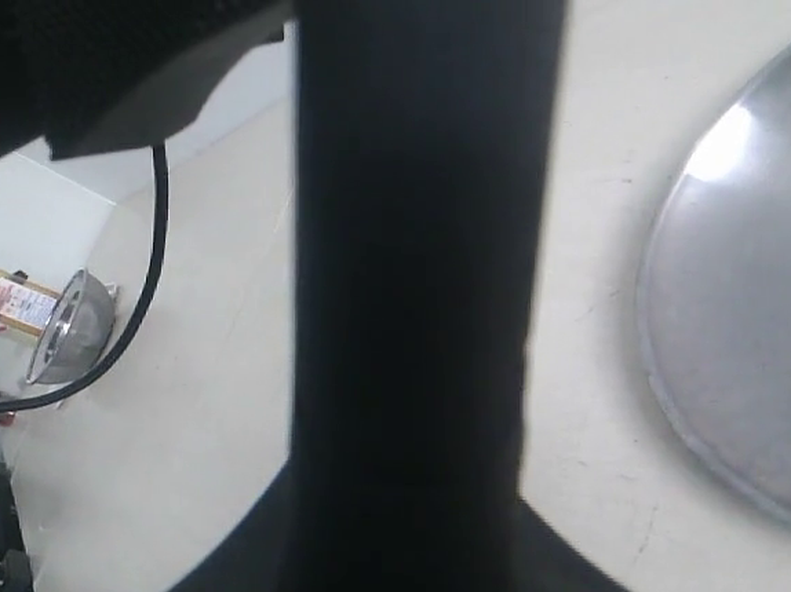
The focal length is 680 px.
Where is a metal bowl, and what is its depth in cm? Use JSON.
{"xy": [76, 333], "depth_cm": 100.3}
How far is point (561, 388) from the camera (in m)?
0.296
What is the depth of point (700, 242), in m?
0.268
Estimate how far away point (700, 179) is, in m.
0.282
